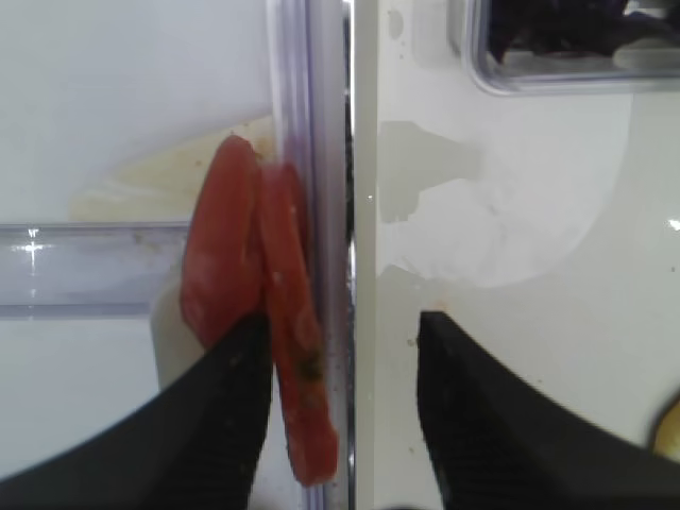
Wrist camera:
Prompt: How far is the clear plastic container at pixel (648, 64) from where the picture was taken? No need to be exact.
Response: 149 millimeters

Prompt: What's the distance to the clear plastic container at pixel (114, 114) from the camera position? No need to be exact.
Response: 166 millimeters

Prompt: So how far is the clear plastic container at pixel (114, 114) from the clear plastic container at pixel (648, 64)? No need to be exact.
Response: 161 millimeters

